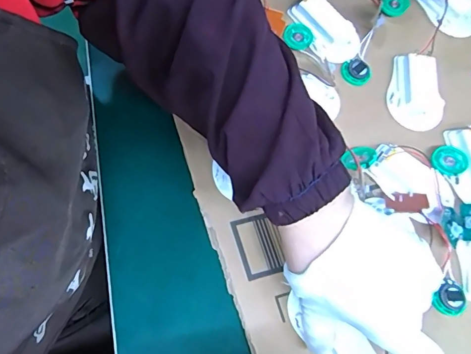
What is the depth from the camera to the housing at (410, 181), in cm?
33.9
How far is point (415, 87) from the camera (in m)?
0.370
